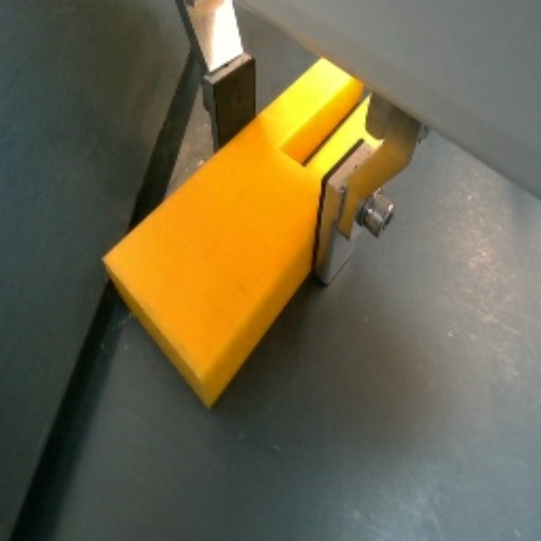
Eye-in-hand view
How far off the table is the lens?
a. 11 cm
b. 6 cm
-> a. 11 cm
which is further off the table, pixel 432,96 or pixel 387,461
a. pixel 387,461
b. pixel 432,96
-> b. pixel 432,96
